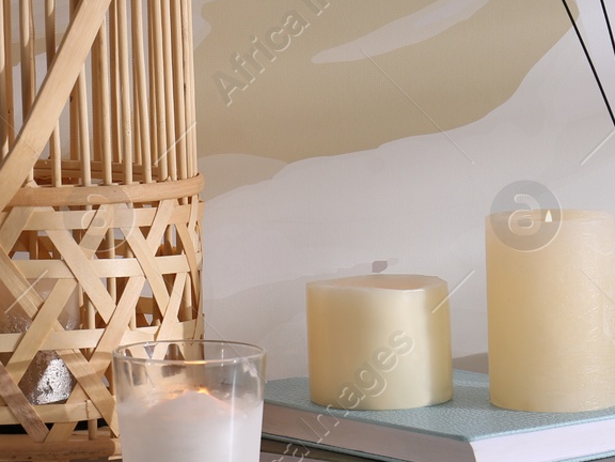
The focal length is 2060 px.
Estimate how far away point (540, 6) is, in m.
1.09
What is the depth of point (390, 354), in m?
0.97
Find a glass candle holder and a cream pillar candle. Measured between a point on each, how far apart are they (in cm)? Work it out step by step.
Glass candle holder: at (190, 428), depth ≈ 90.3 cm
Cream pillar candle: at (551, 308), depth ≈ 96.3 cm
Difference in the image plane ≈ 17.1 cm
Depth difference = 96.3 − 90.3 = 6.0 cm
Total distance = √(difference in the image plane² + depth difference²) = √(17.1² + 6.0²) = 18.1 cm
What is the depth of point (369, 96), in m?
1.09
